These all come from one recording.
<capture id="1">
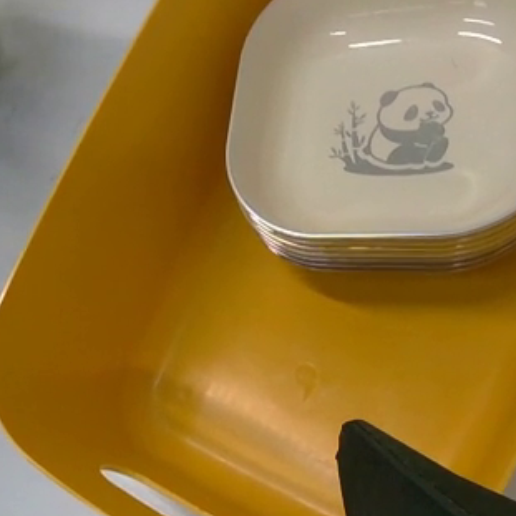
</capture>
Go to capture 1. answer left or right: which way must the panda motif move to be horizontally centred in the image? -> left
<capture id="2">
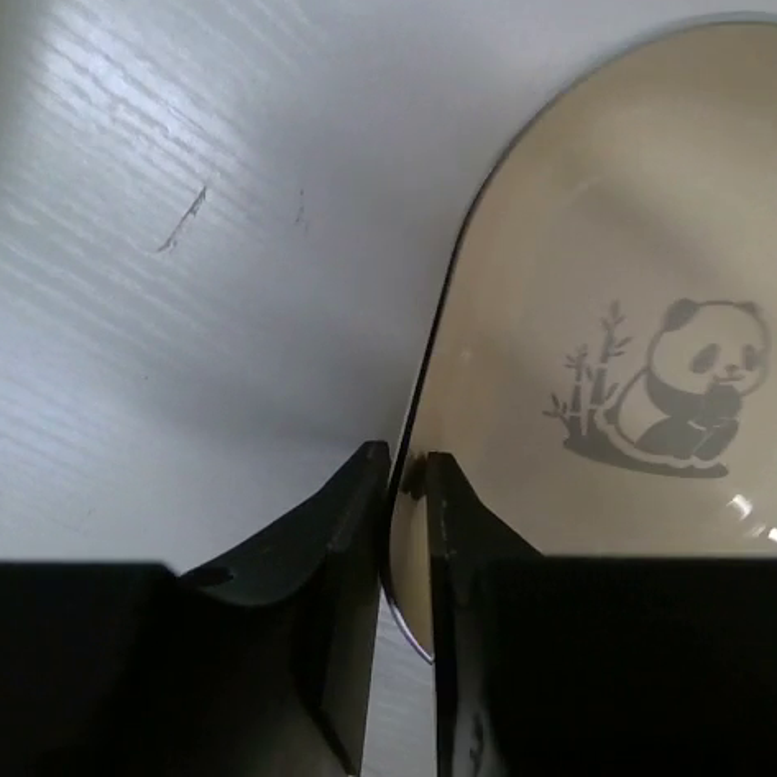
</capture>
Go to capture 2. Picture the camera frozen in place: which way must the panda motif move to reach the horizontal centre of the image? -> left
